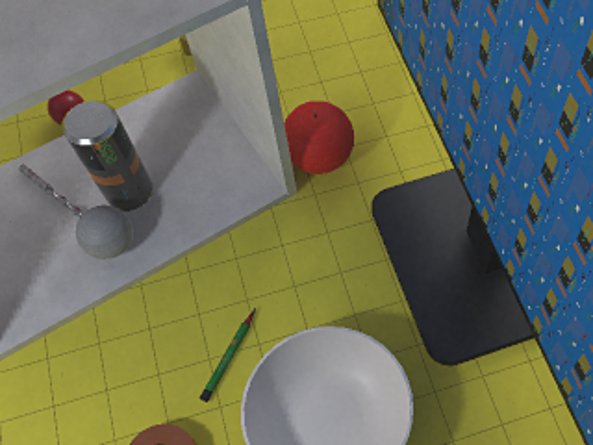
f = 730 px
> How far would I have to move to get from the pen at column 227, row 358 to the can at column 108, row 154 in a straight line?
23.3 cm
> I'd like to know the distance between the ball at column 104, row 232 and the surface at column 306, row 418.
27.8 cm
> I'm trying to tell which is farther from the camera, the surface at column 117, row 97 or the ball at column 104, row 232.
The surface at column 117, row 97
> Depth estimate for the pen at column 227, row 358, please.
74.9 cm
